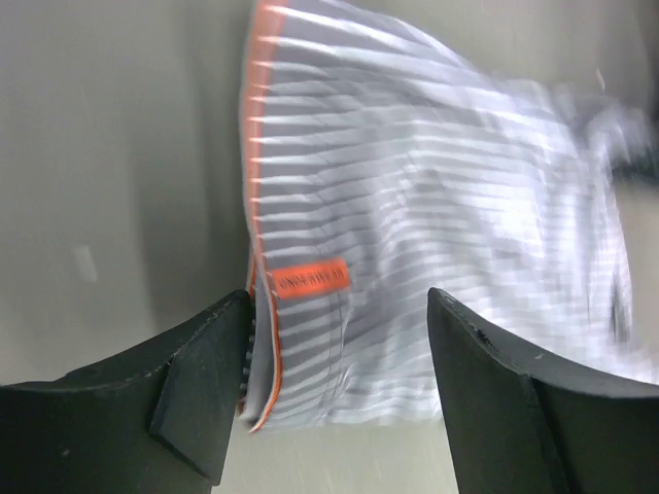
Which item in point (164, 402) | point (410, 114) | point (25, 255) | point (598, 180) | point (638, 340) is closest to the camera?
point (164, 402)

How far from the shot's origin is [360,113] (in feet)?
0.524

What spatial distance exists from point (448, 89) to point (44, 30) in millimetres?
145

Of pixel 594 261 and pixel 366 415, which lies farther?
pixel 594 261

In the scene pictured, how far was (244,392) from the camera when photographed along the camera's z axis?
0.492ft

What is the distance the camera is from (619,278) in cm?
25.3

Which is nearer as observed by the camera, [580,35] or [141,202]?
[141,202]

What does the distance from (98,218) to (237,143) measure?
5.3 cm

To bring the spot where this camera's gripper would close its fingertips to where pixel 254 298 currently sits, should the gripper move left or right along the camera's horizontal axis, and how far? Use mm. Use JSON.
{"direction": "left", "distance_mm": 31}

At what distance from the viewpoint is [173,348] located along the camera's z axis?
3.56 inches

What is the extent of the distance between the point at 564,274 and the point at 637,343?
0.119 m

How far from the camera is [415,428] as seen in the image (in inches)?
7.99

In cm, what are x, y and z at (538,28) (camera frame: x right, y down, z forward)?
(10.7, -11.5, 20.8)

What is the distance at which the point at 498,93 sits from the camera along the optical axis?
0.603ft

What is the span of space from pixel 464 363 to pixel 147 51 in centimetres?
13.6

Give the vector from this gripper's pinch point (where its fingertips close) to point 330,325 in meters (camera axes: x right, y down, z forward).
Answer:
(-0.003, 0.011, 0.007)

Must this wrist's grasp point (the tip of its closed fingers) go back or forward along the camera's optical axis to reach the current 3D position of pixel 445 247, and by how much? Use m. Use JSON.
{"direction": "forward", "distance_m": 0.029}

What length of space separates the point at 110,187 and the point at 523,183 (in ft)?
0.586

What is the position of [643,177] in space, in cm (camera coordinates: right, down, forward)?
(18.1, -4.1, 23.4)

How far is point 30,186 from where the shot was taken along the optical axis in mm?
120

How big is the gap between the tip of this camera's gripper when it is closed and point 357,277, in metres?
0.016

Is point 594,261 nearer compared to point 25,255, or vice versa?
point 25,255

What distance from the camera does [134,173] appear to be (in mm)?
132

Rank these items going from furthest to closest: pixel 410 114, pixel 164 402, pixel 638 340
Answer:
pixel 638 340 > pixel 410 114 > pixel 164 402

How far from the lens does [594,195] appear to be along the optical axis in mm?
222

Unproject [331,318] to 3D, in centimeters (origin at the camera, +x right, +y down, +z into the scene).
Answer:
(-0.1, 2.7, 15.6)

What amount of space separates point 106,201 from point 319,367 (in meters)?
0.096
